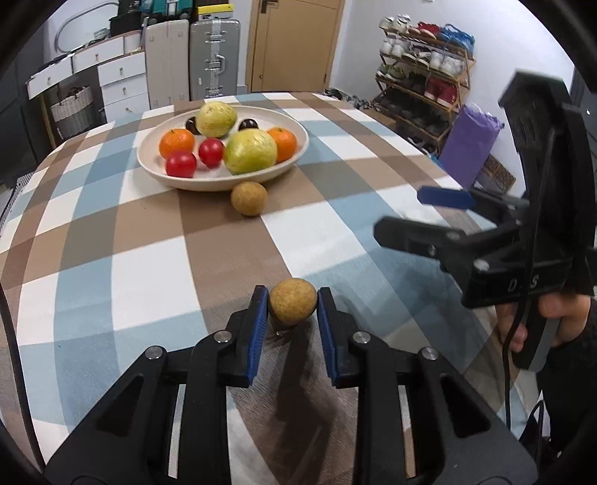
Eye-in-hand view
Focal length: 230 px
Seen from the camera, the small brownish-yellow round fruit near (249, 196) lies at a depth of 7 inches.
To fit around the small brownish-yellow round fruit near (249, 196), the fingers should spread 1 inch.
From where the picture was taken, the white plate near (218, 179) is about 7 inches away.
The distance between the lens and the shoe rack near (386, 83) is 56 inches.
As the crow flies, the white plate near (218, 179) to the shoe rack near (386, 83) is 74 inches.
